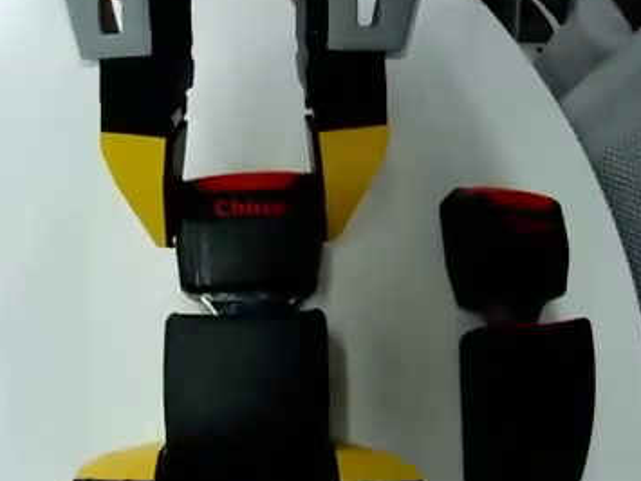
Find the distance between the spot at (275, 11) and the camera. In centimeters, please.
Approximately 21.2 cm
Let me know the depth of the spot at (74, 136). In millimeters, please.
Approximately 164 mm
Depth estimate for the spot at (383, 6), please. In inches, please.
Approximately 3.5 in
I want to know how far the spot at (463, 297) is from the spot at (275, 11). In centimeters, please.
Approximately 19.7 cm
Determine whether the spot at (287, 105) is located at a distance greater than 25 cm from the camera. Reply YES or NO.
NO
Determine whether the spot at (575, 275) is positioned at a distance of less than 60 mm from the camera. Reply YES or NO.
NO
